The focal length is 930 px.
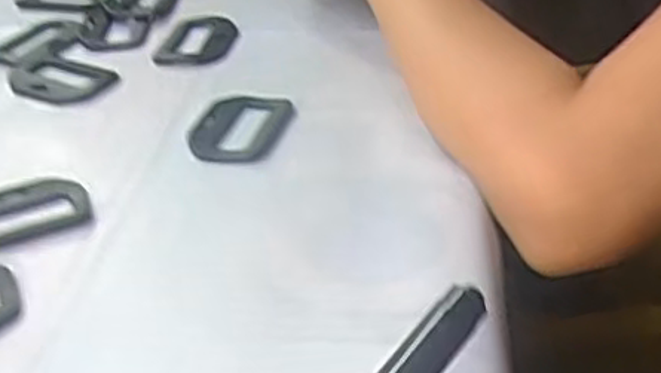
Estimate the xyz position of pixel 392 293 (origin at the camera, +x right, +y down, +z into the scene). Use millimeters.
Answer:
(23, 40, 352)

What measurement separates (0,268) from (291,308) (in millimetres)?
121

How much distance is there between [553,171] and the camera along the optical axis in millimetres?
375

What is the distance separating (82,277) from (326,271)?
0.10 m

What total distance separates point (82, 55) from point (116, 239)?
18.9cm

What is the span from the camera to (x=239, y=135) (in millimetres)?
455

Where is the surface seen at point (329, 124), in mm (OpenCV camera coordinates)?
(-1, -32, 470)

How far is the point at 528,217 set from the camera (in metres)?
0.38

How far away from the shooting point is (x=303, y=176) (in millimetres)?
428

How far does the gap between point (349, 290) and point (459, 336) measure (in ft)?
0.54

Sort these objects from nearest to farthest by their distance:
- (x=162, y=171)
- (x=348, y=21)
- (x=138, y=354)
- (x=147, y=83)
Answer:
1. (x=138, y=354)
2. (x=162, y=171)
3. (x=147, y=83)
4. (x=348, y=21)

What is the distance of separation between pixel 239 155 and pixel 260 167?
0.01 metres

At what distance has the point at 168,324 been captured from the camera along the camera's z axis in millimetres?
350

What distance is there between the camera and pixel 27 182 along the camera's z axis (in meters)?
0.43

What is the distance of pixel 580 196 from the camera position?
1.234ft

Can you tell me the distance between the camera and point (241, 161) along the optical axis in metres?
0.44

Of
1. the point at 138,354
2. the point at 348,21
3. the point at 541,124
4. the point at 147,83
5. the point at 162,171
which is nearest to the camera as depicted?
the point at 138,354

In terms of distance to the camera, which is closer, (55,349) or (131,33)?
(55,349)

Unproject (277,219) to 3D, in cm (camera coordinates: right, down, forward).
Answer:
(-2.3, 1.4, 40.4)

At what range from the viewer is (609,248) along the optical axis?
0.39 metres

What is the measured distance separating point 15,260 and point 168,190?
0.07 metres

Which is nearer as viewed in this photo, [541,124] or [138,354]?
[138,354]

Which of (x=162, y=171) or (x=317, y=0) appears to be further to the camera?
(x=317, y=0)
